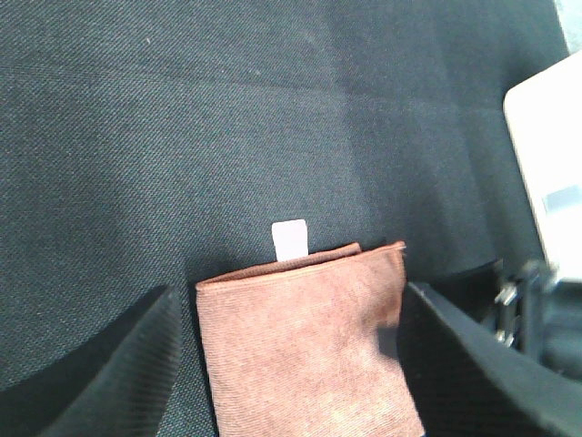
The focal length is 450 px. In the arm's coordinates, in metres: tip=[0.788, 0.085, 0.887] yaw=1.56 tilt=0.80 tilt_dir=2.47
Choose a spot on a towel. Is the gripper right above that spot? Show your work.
Towel: pixel (309, 356)
Going straight down, the gripper lands at: (133, 311)
Gap right in the picture ≈ 0.116 m
Gap up in the picture ≈ -0.029 m
Picture right, in the arm's axes = (cos(yaw), sin(yaw)) = (cos(1.56), sin(1.56)) = (0.011, 1.000)
Picture up, in the arm's axes = (-sin(yaw), cos(yaw)) = (-1.000, 0.011)
Move = gap right × picture right + gap up × picture up = 0.116 × (0.011, 1.000) + (-0.029) × (-1.000, 0.011) = (0.030, 0.116) m
New position = tip + move = (0.788, 0.085) + (0.030, 0.116) = (0.818, 0.201) m
Length of the move = √(0.030² + 0.116²) = 0.120 m
Lined up (within 0.02 m)? 0.120 ≥ 0.02, so no
